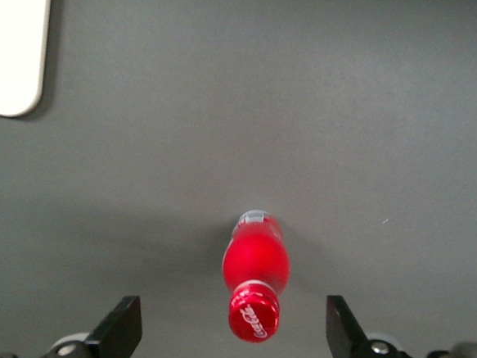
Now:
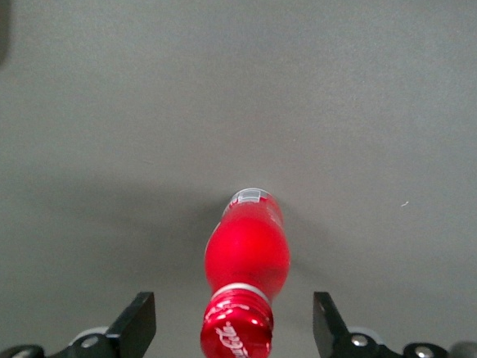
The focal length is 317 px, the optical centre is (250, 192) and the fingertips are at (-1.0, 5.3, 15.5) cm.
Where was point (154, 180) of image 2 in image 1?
[170, 205]
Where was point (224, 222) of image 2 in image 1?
[236, 238]
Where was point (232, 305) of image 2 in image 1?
[250, 293]
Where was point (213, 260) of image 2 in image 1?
[230, 266]
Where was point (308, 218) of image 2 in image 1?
[303, 235]
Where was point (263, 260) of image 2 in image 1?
[270, 266]
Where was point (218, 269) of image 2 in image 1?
[235, 272]
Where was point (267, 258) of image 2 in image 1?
[272, 264]
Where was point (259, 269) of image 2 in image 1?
[267, 272]
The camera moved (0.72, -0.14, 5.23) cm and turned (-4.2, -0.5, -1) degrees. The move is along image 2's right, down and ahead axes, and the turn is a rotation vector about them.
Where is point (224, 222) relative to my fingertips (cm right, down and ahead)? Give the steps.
Match in image 1: (236, 238)
Lens distortion: small
Without the rotation = (236, 238) rotated by (4.2, 0.5, 1) degrees = (238, 214)
Parallax in x = 238 - 224 = 14 px
Pixels from centre = 238 - 250 = -12 px
Depth = (focal length * move right - pixels from centre * move ahead) / parallax = (317 * 0.72 - (-12) * 5.23) / 14 = (228.24 - (-62.76)) / 14 = 291 / 14 = 20.8 cm
Right of the camera = (x - centre x) * depth / focal length = (224 - 250) * 20.8 / 317 = -1.7 cm
Down from the camera = (y - centre y) * depth / focal length = (222 - 192) * 20.8 / 317 = 2.0 cm
From the fingertips = (right, down, depth) - fingertips = (-1.7, 2.0, 20.8) - (-1.0, 5.3, 15.5) = (-0.7, -3.3, 5.3) cm
Would closing now pinch that exact spot? no
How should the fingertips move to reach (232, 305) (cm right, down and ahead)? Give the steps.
Match in image 1: (250, 293)
Lens distortion: small
Without the rotation = (250, 293) rotated by (4.2, 0.5, 1) degrees = (251, 268)
Parallax in y = 268 - 305 = -37 px
Pixels from centre = 268 - 192 = 76 px
Depth = (focal length * move down - pixels from centre * move ahead) / parallax = (317 * (-0.14) - 76 * 5.23) / (-37) = (-44.38 - 397.48) / (-37) = -441.86 / (-37) = 11.9 cm
Right of the camera = (x - centre x) * depth / focal length = (232 - 250) * 11.9 / 317 = -0.7 cm
Down from the camera = (y - centre y) * depth / focal length = (305 - 192) * 11.9 / 317 = 4.2 cm
From the fingertips = (right, down, depth) - fingertips = (-0.7, 4.2, 11.9) - (-1.0, 5.3, 15.5) = (0.3, -1.1, -3.6) cm
Would closing now pinch that exact spot? maybe
